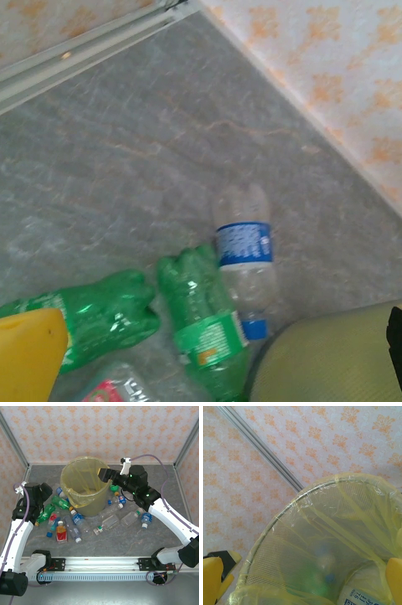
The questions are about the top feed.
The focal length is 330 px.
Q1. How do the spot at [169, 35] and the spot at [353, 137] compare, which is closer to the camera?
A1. The spot at [169, 35].

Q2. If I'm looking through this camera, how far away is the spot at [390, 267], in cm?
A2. 48cm.

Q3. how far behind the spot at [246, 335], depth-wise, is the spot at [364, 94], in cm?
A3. 17cm.

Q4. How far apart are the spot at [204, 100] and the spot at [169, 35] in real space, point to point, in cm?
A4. 11cm.

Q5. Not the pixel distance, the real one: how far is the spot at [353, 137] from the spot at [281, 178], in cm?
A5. 19cm.

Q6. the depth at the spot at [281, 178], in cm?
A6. 45cm.

